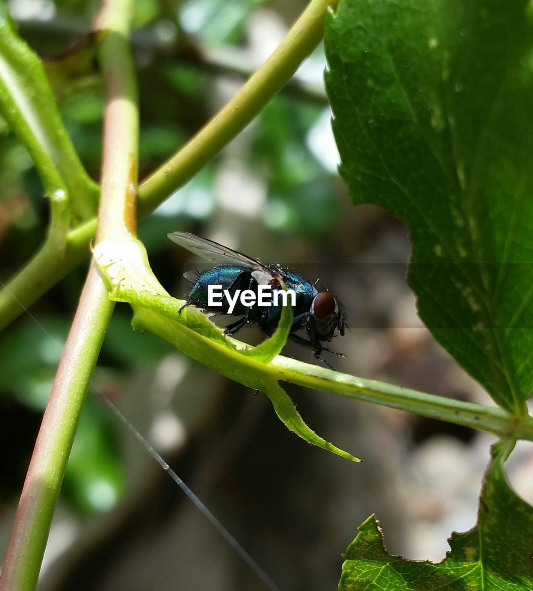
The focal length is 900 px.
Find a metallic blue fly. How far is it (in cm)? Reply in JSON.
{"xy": [251, 276], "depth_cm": 5.0}
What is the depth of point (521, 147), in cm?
3.8
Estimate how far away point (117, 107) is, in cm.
4.9
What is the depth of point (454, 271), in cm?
4.1
